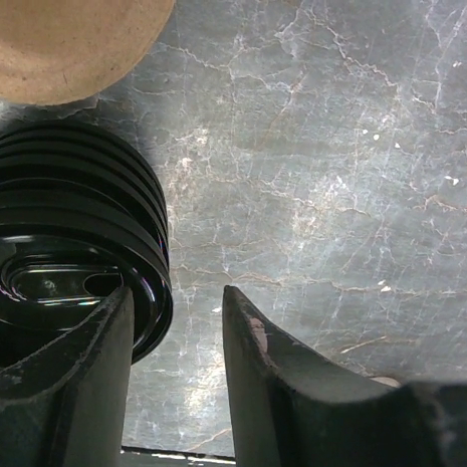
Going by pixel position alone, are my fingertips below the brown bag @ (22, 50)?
yes
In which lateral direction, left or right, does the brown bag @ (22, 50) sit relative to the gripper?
left
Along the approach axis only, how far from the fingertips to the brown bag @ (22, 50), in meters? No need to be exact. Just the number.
0.02
